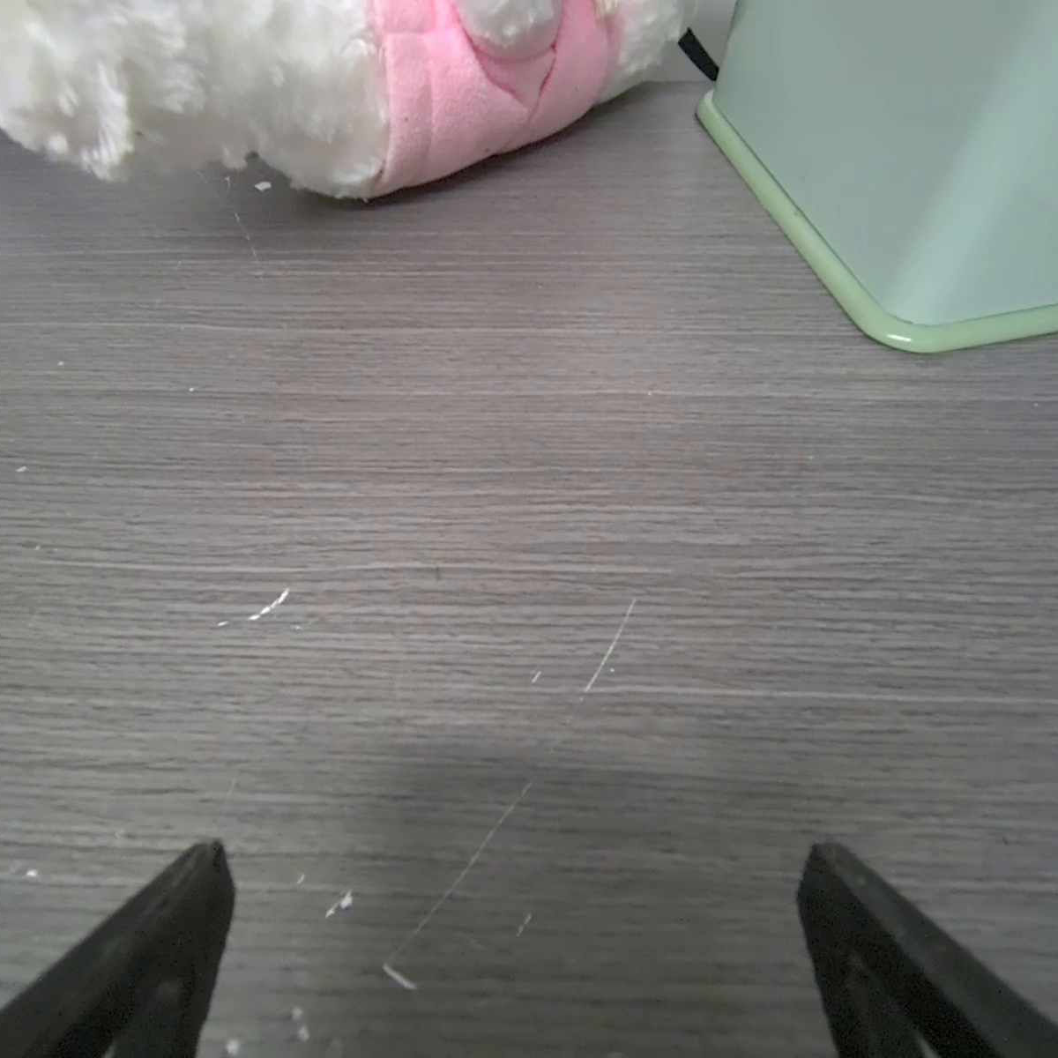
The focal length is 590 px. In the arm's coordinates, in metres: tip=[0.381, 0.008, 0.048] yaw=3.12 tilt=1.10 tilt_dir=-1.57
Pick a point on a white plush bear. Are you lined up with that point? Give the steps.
White plush bear: pixel (373, 93)
Spot straight below the gripper: (537, 903)
Offset right in the image: about -0.054 m
Offset up in the image: about 0.217 m
Image right, in the arm's axes = (cos(yaw), sin(yaw)) = (cos(3.12), sin(3.12)) = (-1.000, 0.022)
Image up, in the arm's axes = (-sin(yaw), cos(yaw)) = (-0.022, -1.000)
Move = offset right * image right + offset up * image up = -0.054 * (-1.000, 0.022) + 0.217 * (-0.022, -1.000) = (0.049, -0.218) m
Goal = tip + move = (0.381, 0.008) + (0.049, -0.218) = (0.430, -0.210) m
Distance to move = sqrt(0.049^2 + (-0.218)^2) = 0.223 m
Lined up (within 0.02 m)? 0.223 >= 0.02, so no
